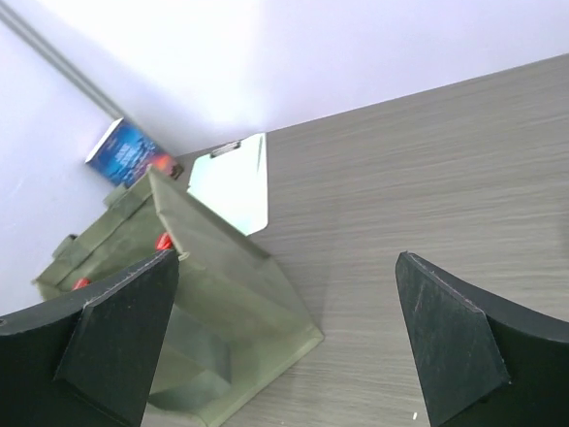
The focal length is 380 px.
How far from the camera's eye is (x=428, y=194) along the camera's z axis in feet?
2.070

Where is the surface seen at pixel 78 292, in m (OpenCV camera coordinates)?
(-0.054, 0.021, 0.100)

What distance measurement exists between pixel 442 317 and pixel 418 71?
73.8 centimetres

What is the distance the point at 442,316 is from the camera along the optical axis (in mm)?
104

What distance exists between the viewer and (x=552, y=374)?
6.0 centimetres

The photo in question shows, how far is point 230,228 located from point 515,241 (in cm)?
42.1

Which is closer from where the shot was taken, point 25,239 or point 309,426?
point 309,426

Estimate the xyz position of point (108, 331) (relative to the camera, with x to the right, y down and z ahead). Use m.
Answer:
(-0.044, 0.030, 0.095)

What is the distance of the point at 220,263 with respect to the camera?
0.448 m

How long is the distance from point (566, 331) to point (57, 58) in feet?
3.523

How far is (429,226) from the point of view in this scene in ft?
1.963

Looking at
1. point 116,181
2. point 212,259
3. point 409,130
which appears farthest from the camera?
point 116,181

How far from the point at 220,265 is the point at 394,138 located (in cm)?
46.5

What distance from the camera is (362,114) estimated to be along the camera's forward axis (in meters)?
0.828

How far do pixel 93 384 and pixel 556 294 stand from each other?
1.753 ft

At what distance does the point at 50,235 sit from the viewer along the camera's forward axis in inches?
33.81

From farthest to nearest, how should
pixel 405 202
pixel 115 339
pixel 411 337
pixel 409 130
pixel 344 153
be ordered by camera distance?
pixel 344 153 > pixel 409 130 > pixel 405 202 > pixel 411 337 > pixel 115 339

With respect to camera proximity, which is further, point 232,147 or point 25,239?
point 232,147

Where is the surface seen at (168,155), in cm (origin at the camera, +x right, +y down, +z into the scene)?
(-32.3, -16.0, 106.2)

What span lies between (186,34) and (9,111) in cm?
41.6

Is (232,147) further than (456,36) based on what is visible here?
Yes

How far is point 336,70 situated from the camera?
777mm

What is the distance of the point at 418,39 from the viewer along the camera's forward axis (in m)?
0.683
